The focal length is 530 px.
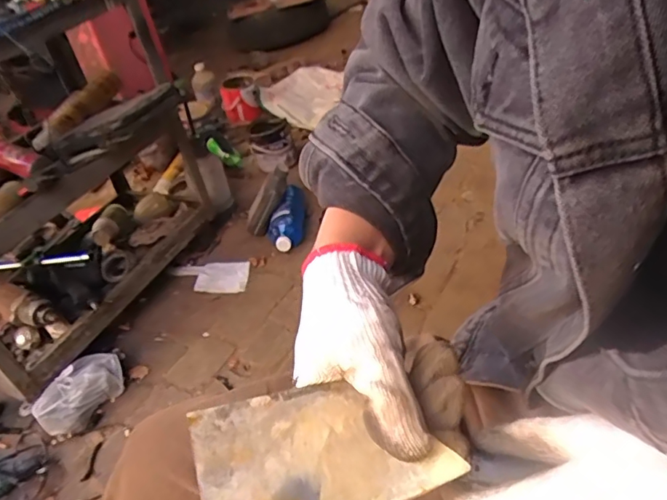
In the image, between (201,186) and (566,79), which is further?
(201,186)

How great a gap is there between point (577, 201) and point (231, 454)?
0.191 metres

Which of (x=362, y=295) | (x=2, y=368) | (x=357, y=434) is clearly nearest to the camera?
(x=357, y=434)

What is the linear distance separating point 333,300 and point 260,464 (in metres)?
0.101

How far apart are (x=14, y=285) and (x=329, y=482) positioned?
110.4 centimetres

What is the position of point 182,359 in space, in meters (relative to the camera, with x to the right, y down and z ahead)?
(-0.341, 0.248, 1.170)

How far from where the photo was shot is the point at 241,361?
1151mm

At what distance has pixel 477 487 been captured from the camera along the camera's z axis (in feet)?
0.796

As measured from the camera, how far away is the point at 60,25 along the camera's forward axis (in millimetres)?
1011

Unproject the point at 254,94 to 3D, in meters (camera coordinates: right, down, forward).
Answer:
(-0.331, -0.647, 2.192)

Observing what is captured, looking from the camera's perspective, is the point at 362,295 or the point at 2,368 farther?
the point at 2,368

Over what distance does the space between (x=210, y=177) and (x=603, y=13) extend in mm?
1398

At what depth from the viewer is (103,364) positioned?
3.566ft

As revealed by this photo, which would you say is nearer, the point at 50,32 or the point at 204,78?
the point at 50,32

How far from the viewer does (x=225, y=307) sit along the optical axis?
129.7 centimetres

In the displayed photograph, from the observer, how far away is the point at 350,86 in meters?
0.430

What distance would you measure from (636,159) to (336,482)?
0.187 meters

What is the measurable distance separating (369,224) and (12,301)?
39.02 inches

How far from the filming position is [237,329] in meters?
1.224

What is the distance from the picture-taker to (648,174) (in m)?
0.206

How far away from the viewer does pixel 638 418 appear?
18.1 cm

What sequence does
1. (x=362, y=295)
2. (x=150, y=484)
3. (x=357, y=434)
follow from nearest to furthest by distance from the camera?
(x=357, y=434) → (x=362, y=295) → (x=150, y=484)

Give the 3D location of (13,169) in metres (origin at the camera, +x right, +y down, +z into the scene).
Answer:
(-0.716, -0.180, 1.149)
